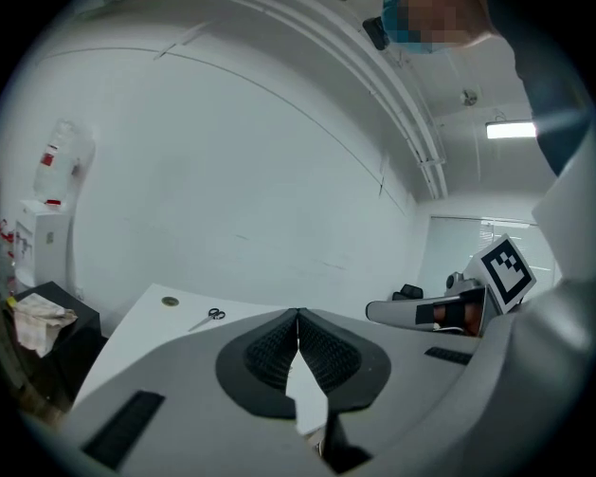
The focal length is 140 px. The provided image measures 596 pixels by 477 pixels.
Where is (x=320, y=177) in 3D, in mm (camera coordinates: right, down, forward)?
(181, -481, 1077)

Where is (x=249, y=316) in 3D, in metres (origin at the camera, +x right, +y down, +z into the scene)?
(-0.212, 0.343, 0.567)

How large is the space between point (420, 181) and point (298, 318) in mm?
3472

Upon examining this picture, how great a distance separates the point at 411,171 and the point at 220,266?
3146mm

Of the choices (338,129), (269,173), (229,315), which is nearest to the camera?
(229,315)

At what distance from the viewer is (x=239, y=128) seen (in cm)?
74.0

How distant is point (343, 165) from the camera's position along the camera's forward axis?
118.8 centimetres

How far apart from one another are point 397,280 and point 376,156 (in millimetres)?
1875

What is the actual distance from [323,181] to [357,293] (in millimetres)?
1220

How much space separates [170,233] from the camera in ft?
2.08

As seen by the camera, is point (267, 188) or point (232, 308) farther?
point (267, 188)

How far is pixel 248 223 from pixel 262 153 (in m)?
0.47

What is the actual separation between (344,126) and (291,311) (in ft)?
5.36

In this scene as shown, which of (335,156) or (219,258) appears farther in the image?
(335,156)

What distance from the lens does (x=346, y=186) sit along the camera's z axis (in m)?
1.22

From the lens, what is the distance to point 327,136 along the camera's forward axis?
3.511 feet

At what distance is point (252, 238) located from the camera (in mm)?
872

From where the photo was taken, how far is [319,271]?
3.814 feet

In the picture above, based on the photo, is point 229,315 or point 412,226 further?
point 412,226

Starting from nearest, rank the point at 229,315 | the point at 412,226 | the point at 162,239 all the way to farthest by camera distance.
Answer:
the point at 229,315 → the point at 162,239 → the point at 412,226

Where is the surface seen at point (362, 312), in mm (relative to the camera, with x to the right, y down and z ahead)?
(797, 915, 1574)

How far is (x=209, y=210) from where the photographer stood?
2.407ft

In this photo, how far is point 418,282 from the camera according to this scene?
189.2 cm
